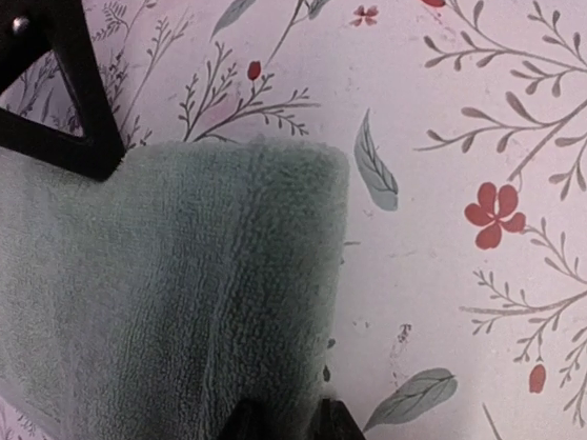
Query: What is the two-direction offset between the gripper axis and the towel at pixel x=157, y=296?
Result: left: 0.042 m / up: 0.023 m
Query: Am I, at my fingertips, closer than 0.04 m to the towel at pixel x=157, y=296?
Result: no
